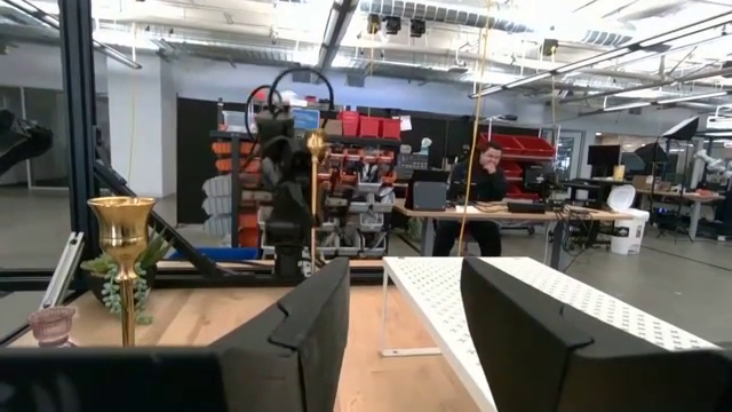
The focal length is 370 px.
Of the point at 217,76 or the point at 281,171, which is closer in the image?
the point at 281,171

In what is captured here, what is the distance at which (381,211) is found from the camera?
2.362 meters

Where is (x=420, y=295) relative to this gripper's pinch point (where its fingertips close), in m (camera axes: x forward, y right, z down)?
(0.257, 0.041, 0.068)

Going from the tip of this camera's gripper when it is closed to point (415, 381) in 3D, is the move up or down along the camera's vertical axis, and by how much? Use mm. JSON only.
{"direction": "down", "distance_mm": 194}

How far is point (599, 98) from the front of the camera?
4.703 m

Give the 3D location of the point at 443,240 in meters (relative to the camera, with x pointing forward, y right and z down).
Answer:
(2.640, 0.535, 0.230)

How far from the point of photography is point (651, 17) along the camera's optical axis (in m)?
3.458

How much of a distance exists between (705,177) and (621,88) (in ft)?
5.118

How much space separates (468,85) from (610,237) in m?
2.438

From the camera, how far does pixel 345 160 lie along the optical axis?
2.338 metres

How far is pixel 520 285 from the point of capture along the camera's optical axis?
8.4cm

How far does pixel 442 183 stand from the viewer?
7.737ft

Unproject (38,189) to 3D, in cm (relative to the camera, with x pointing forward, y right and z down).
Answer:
(456.1, -409.3, -23.8)

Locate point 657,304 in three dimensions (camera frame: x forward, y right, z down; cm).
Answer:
(255.4, 201.1, 67.0)

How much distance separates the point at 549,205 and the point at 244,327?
3.096 meters

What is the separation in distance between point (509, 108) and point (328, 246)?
3.563 meters

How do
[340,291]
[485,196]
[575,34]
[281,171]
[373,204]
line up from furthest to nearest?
[575,34] > [485,196] > [373,204] > [281,171] > [340,291]

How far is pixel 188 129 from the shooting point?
356.8cm

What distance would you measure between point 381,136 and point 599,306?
2.103 meters

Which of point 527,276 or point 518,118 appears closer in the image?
point 527,276

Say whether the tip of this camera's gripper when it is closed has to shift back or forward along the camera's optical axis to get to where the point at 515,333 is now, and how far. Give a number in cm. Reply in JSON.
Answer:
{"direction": "back", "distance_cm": 3.5}

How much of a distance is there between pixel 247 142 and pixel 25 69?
11.125 ft

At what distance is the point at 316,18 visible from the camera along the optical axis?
12.305ft

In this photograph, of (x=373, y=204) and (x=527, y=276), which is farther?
(x=373, y=204)

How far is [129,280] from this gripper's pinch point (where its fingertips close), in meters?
0.175

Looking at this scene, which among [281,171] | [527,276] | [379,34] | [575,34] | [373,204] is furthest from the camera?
[379,34]

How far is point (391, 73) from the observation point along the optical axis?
15.029 ft
